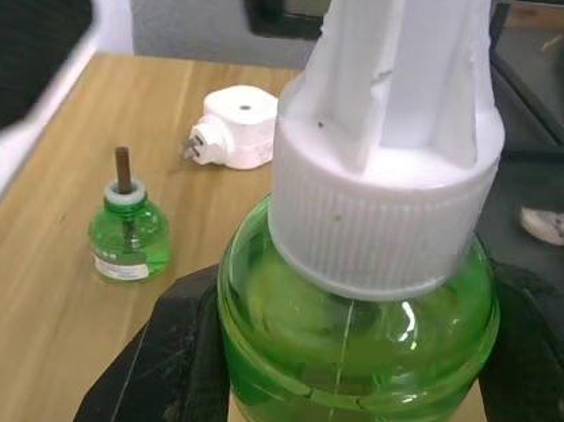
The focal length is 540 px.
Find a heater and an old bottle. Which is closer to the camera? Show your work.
Heater: at (238, 126), depth ~ 37.6 cm
Old bottle: at (127, 234), depth ~ 28.0 cm
Depths: 28.0 < 37.6
Closer: old bottle
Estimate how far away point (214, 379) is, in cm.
7.1
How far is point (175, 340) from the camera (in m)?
0.067
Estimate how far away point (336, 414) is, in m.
0.070
